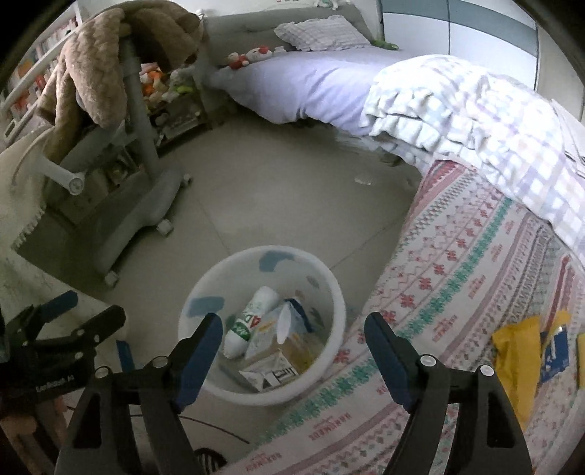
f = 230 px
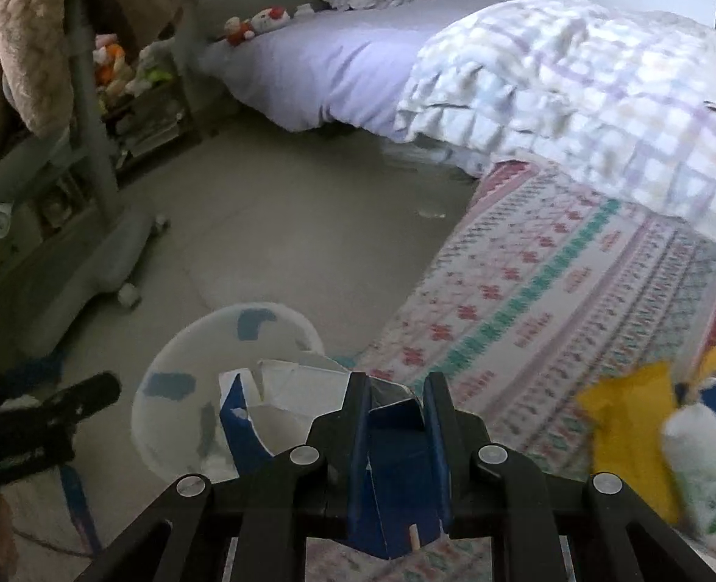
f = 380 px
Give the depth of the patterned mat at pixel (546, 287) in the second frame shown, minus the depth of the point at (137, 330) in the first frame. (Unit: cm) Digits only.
-28

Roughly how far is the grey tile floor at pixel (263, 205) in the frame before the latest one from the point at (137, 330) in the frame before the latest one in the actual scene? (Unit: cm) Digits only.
60

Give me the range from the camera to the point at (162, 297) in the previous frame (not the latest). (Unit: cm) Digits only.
61

